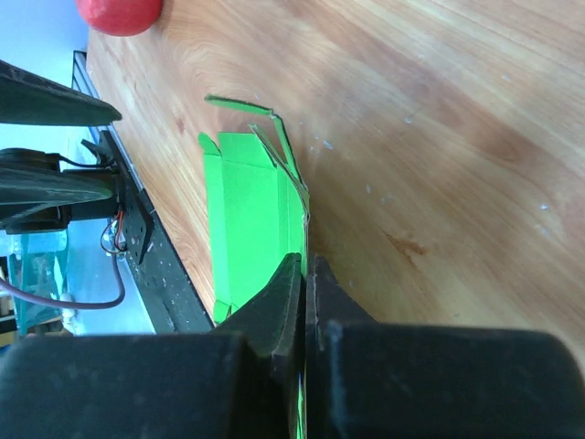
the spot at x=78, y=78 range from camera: 65.9 cm
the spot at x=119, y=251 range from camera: 51.8 cm
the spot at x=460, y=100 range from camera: 15.9 cm
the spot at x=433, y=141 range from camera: 17.0 cm
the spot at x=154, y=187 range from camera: 43.5 cm
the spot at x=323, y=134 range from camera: 22.3 cm
